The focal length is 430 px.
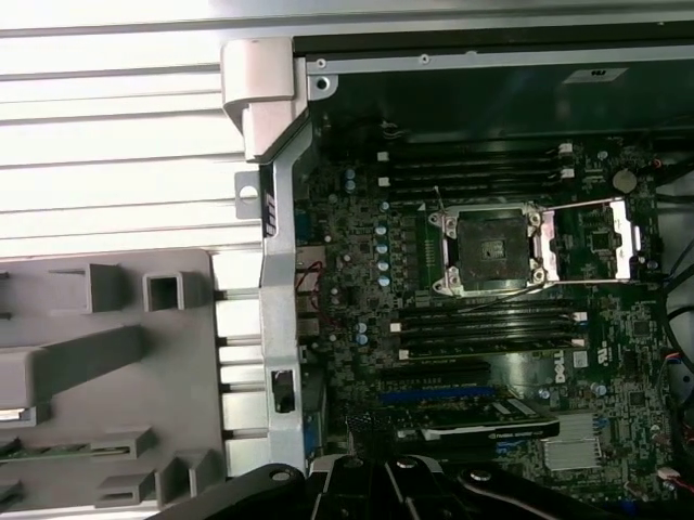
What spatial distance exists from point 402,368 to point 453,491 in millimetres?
253

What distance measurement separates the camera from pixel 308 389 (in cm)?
27.5

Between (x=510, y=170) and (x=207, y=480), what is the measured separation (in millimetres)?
350

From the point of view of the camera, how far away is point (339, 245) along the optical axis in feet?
1.15

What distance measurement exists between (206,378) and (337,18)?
0.33 m

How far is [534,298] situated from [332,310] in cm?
16.5

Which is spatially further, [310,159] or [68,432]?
[68,432]

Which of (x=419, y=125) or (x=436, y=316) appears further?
(x=436, y=316)

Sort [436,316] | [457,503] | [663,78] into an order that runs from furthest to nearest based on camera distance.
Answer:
[436,316] → [663,78] → [457,503]

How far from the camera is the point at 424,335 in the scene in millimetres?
348

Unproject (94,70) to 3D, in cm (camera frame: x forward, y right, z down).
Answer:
(37.4, -22.0, -17.0)

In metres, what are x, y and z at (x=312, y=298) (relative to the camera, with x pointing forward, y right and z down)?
(0.335, -0.025, 0.026)

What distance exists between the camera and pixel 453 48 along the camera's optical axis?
20.5 cm

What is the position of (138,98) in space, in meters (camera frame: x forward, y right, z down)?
(0.373, -0.181, -0.146)

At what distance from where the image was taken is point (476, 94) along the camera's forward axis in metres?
0.25

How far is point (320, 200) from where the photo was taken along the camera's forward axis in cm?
35.2

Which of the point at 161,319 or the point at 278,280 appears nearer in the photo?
the point at 278,280

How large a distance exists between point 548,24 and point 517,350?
292mm

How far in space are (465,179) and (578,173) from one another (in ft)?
0.32

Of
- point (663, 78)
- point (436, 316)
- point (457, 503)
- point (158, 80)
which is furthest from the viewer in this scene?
point (158, 80)

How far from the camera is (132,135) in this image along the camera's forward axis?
372 millimetres

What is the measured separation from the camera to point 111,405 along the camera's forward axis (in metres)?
0.36

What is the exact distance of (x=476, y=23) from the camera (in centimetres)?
38.2
